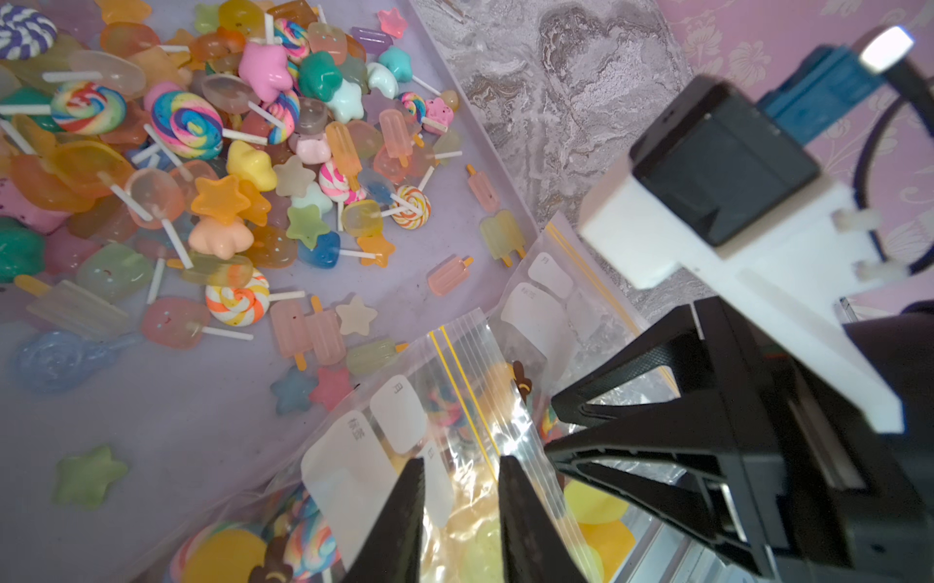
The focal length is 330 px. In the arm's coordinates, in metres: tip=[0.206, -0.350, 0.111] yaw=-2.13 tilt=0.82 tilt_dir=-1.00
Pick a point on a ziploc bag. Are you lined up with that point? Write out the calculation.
Ziploc bag: at (562, 318)
Going straight down, the gripper lands at: (416, 443)
Error right in the picture ≈ 0.089 m
Error up in the picture ≈ 0.056 m
Picture right, in the arm's axes = (cos(yaw), sin(yaw)) = (cos(-2.13), sin(-2.13)) = (-0.531, -0.848)
Picture up, in the arm's axes = (-sin(yaw), cos(yaw)) = (0.848, -0.531)
Move = error right · picture right + error up · picture up = 0.089 · (-0.531, -0.848) + 0.056 · (0.848, -0.531) = (0.000, -0.105) m
Goal = tip + move = (0.206, -0.350) + (0.000, -0.105) = (0.206, -0.455) m
Distance to move = √(0.000² + (-0.105)²) = 0.105 m
Lined up (within 0.02 m)? 0.105 ≥ 0.02, so no
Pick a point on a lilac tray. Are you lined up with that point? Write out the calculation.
Lilac tray: at (180, 409)
Going straight down, the gripper lands at: (416, 443)
Error right in the picture ≈ -0.095 m
Error up in the picture ≈ 0.012 m
Picture right, in the arm's axes = (cos(yaw), sin(yaw)) = (cos(-2.13), sin(-2.13)) = (-0.531, -0.848)
Picture up, in the arm's axes = (-sin(yaw), cos(yaw)) = (0.848, -0.531)
Move = error right · picture right + error up · picture up = -0.095 · (-0.531, -0.848) + 0.012 · (0.848, -0.531) = (0.061, 0.074) m
Goal = tip + move = (0.206, -0.350) + (0.061, 0.074) = (0.267, -0.276) m
Distance to move = √(0.061² + 0.074²) = 0.096 m
Lined up (within 0.02 m)? 0.096 ≥ 0.02, so no
